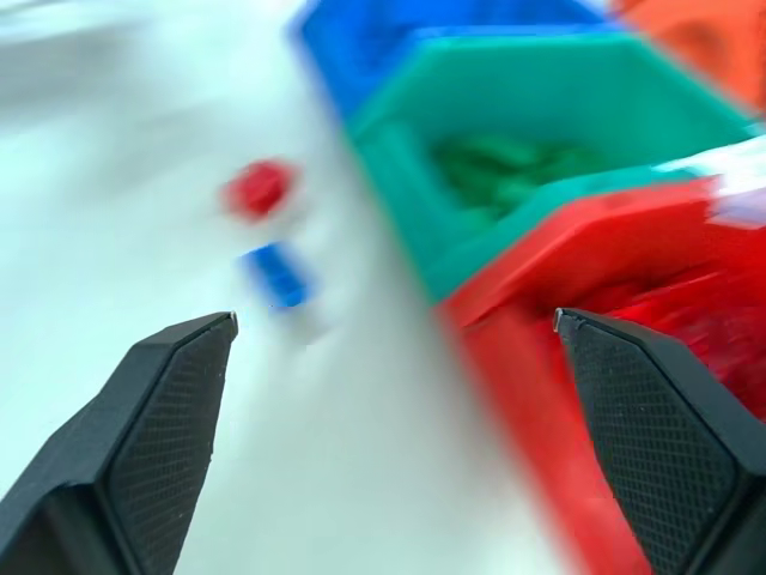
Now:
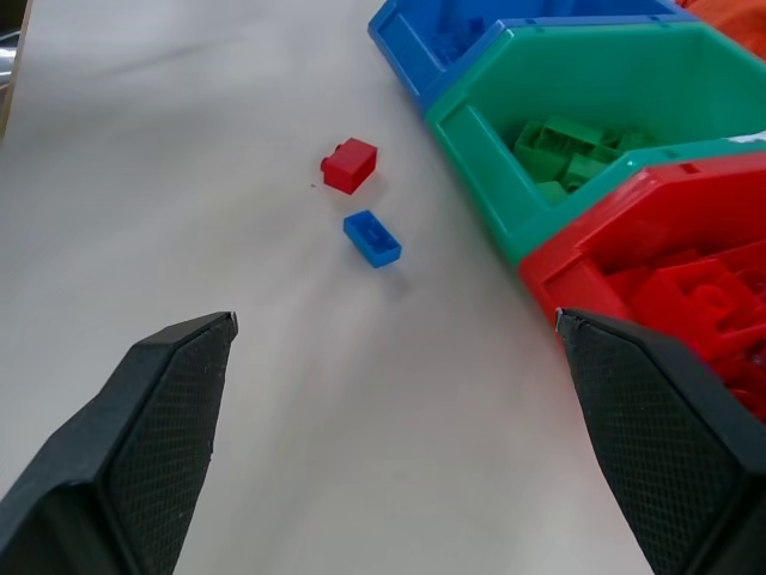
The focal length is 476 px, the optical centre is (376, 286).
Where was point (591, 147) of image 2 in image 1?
[520, 171]
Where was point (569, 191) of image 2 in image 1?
[495, 219]
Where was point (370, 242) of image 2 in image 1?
[276, 280]
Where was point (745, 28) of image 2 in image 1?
[672, 41]
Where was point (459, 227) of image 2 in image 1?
[380, 256]
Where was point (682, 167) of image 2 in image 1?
[609, 201]
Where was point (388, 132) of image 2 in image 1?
[306, 148]
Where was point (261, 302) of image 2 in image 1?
hidden
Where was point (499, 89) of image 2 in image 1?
[421, 104]
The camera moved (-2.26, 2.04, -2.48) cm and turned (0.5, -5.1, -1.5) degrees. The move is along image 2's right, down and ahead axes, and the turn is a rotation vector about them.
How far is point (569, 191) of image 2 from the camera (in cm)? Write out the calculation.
In image 1: (495, 219)
Lens distortion: small
Corrected for the turn = (495, 219) rotated by (-0.5, 5.1, 1.5) degrees = (543, 225)
Disparity in y = 225 - 191 = 34 px
Pixels from centre = 225 - 286 = -61 px
Depth = (focal length * move down - pixels from centre * move ahead) / disparity = (476 * 2.04 - (-61) * (-2.48)) / 34 = (971.04 - 151.28) / 34 = 819.76 / 34 = 24.1 cm
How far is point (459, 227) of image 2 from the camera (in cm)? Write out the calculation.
In image 1: (380, 256)
Lens distortion: small
Corrected for the turn = (380, 256) rotated by (-0.5, 5.1, 1.5) degrees = (423, 261)
Disparity in x = 423 - 459 = -36 px
Pixels from centre = 423 - 376 = 47 px
Depth = (focal length * move right - pixels from centre * move ahead) / disparity = (476 * (-2.26) - 47 * (-2.48)) / (-36) = (-1075.76 - (-116.56)) / (-36) = -959.2 / (-36) = 26.6 cm
